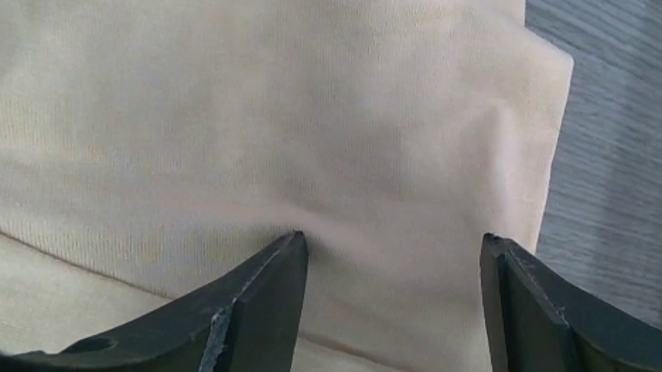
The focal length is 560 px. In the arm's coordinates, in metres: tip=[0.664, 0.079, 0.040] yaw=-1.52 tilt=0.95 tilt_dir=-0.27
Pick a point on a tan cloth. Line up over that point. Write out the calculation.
Tan cloth: pixel (217, 51)
Going straight down, the gripper lands at: (373, 246)
Offset right in the picture ~ -0.043 m
Offset up in the picture ~ 0.052 m
Picture right, in the arm's axes = (cos(yaw), sin(yaw)) = (cos(-1.52), sin(-1.52)) = (0.051, -0.999)
Picture up, in the arm's axes = (-sin(yaw), cos(yaw)) = (0.999, 0.051)
Move = offset right * picture right + offset up * picture up = -0.043 * (0.051, -0.999) + 0.052 * (0.999, 0.051) = (0.050, 0.046) m
New position = tip + move = (0.664, 0.079) + (0.050, 0.046) = (0.714, 0.125) m
Length of the move = sqrt(0.050**2 + 0.046**2) = 0.068 m
Lined up before moving (within 0.02 m)? 0.068 >= 0.02, so no
